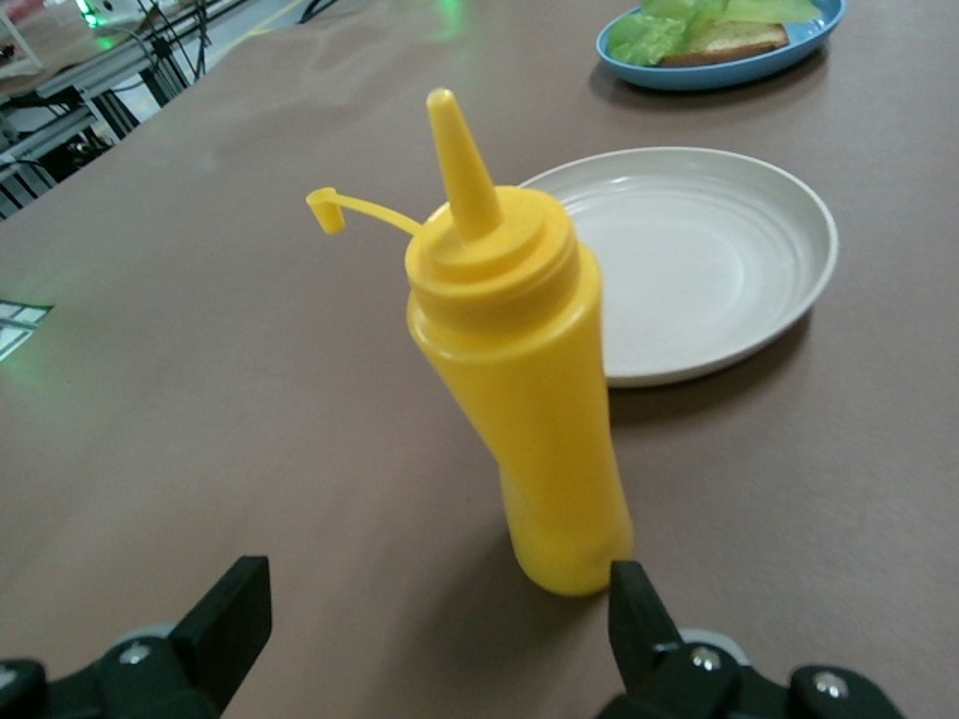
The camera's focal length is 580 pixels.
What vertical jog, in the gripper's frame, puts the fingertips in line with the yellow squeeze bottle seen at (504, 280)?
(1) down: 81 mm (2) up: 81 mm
(2) up: 81 mm
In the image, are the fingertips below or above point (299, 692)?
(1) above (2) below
(1) above
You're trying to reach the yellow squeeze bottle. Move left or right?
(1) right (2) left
(1) right
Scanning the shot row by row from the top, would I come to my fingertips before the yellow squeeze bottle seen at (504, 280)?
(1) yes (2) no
(2) no
